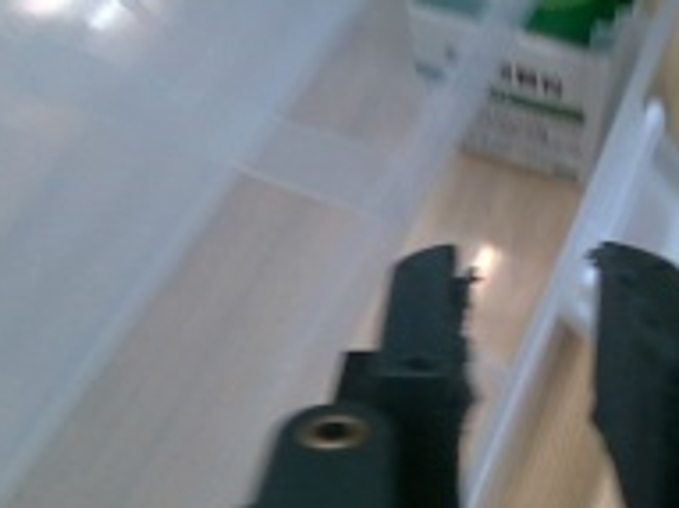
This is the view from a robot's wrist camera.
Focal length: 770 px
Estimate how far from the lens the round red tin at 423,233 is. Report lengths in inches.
no round red tin in view
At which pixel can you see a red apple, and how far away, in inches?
not in the image
